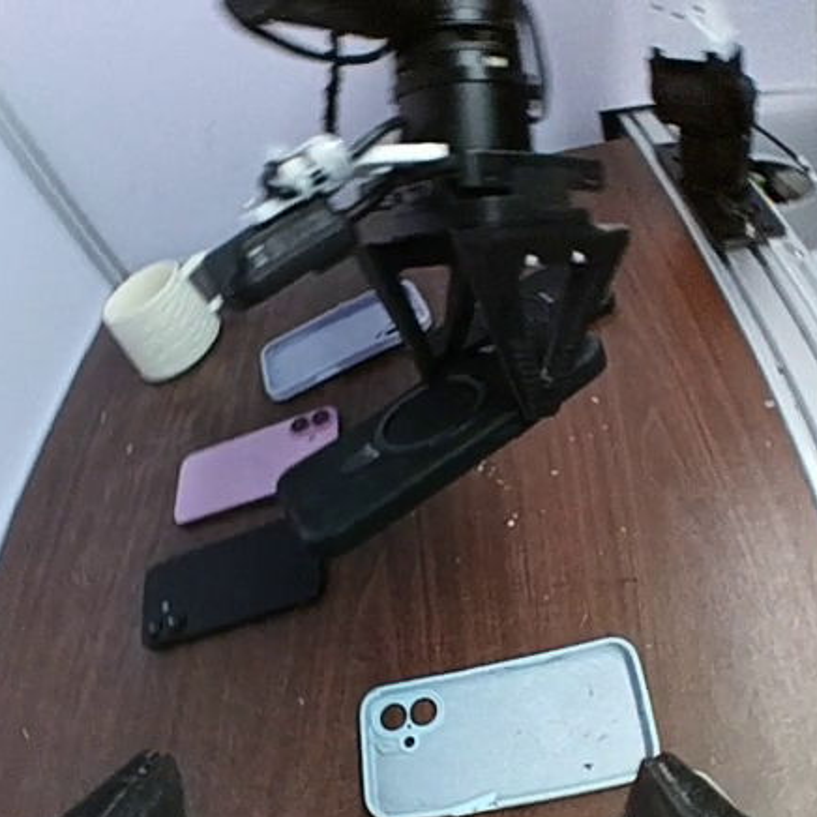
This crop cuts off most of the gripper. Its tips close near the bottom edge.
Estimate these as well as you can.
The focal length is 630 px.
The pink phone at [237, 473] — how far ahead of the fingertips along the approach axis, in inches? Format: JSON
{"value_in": 14.7}

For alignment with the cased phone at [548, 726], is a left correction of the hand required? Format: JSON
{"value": false}

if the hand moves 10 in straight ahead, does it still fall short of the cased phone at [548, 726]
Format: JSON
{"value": false}

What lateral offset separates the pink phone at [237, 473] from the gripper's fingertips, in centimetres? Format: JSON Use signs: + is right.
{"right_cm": -13.4}

